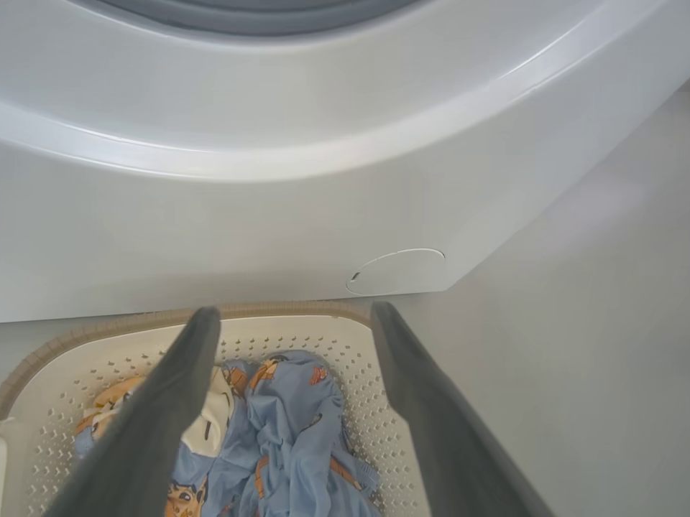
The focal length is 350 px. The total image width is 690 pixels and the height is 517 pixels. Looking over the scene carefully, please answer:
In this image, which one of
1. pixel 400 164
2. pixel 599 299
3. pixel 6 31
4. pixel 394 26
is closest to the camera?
pixel 6 31

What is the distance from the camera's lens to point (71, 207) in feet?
0.666

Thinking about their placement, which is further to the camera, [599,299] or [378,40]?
[599,299]

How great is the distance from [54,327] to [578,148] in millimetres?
516

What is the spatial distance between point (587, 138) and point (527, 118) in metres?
0.070

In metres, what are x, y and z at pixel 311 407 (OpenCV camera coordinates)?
(-0.029, 0.132, 0.302)

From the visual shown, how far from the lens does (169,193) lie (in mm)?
215

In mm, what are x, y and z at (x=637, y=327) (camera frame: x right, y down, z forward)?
(481, 115, 608)

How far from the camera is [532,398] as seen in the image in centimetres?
47.4

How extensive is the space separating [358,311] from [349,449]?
0.529 ft

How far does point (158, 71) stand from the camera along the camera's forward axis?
0.172 m

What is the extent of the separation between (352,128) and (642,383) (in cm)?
60.3

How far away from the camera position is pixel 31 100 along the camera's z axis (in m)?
0.160

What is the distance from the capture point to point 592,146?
11.35 inches

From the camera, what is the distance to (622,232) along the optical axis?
0.754 metres

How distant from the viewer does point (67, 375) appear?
22.2 centimetres

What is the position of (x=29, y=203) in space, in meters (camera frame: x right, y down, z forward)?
(-0.193, -0.034, 0.191)

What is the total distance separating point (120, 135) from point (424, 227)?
249 millimetres

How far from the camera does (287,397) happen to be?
11.43 inches

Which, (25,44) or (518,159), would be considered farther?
(518,159)

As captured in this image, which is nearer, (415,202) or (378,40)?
(378,40)

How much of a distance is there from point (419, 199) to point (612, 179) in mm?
812

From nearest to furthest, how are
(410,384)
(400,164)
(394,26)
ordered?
(410,384) < (394,26) < (400,164)
